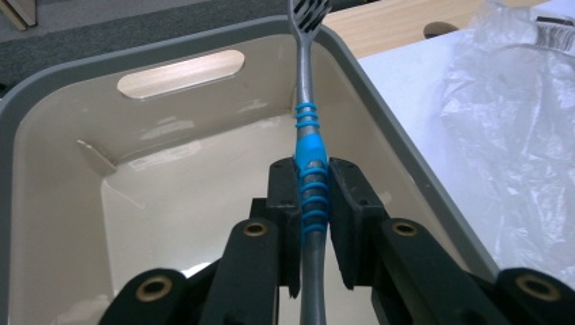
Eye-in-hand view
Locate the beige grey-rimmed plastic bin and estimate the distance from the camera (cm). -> (41, 87), 15.9 centimetres
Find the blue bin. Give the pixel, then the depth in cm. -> Blue bin not visible
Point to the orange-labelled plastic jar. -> Not visible
